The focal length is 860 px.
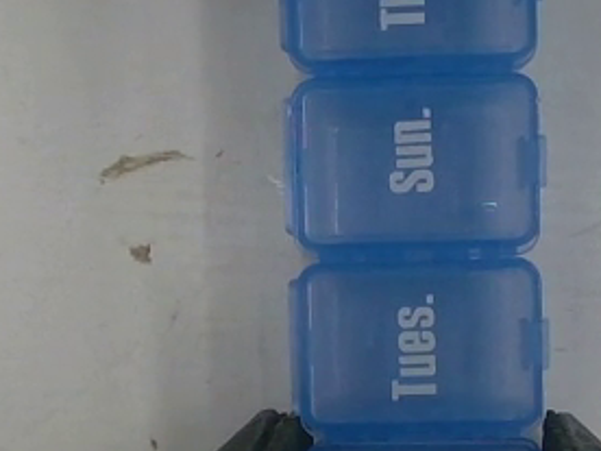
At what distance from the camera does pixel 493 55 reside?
0.430 feet

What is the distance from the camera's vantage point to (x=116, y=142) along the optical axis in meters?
0.165

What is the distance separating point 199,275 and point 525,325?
6.3cm

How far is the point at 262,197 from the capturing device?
159 millimetres

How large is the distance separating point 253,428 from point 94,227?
5.3cm

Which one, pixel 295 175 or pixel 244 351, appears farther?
pixel 244 351

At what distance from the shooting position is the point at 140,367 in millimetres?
162

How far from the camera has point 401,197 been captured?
0.434ft

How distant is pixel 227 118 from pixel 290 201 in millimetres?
31

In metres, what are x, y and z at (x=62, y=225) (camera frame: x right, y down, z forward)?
(-0.043, 0.001, 0.166)

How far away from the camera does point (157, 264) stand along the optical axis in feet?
0.533

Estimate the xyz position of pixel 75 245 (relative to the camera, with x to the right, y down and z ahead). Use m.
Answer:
(-0.041, 0.004, 0.165)

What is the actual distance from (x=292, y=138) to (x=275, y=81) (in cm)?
2.6

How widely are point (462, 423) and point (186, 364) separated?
0.056 meters

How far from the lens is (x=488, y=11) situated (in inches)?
5.16

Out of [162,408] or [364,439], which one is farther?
[162,408]

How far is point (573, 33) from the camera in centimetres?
15.1

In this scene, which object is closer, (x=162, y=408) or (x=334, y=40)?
(x=334, y=40)

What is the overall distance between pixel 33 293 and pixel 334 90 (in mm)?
71

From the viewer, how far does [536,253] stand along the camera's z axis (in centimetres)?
15.0

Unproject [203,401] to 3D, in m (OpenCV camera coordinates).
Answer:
(-0.018, 0.033, 0.160)
